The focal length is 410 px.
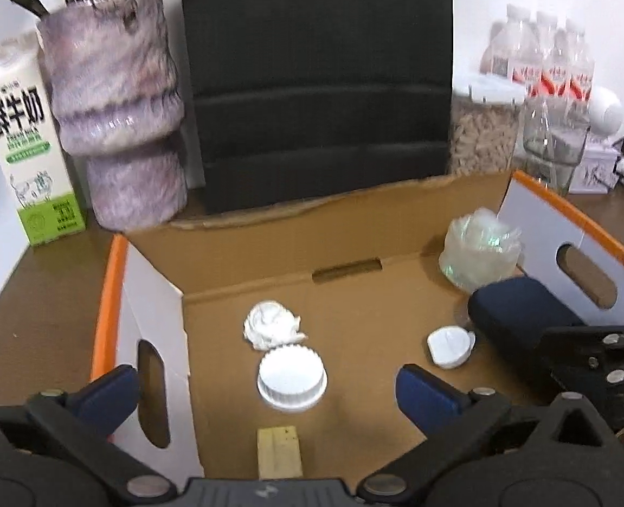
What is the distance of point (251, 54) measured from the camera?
1.086 ft

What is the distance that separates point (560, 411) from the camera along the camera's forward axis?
0.256 feet

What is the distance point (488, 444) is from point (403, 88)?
36.2cm

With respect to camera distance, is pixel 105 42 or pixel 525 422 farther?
pixel 105 42

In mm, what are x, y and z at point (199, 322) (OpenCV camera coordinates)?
(-80, 50, 279)

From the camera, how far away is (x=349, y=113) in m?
0.379

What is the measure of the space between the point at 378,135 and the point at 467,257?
0.573 feet

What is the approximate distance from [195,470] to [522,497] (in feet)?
0.568

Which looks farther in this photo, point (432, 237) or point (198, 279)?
point (432, 237)

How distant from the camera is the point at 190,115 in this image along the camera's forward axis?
1.301ft

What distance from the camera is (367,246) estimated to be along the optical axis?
0.325 m

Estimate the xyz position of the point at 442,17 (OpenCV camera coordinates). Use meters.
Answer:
(0.130, -0.226, 0.328)

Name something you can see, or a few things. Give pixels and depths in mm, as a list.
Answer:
- dark blue pouch [521, 315]: 239 mm
- small white case [452, 346]: 244 mm
- ribbed white cap [292, 378]: 224 mm
- yellowish block [278, 451]: 188 mm
- purple vase [120, 111]: 319 mm
- crumpled white paper ball [273, 324]: 258 mm

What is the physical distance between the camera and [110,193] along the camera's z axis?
0.373m

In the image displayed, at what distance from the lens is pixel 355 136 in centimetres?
39.4

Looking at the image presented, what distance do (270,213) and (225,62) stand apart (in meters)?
0.158

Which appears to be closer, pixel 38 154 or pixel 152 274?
pixel 152 274

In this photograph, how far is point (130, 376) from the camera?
0.122m
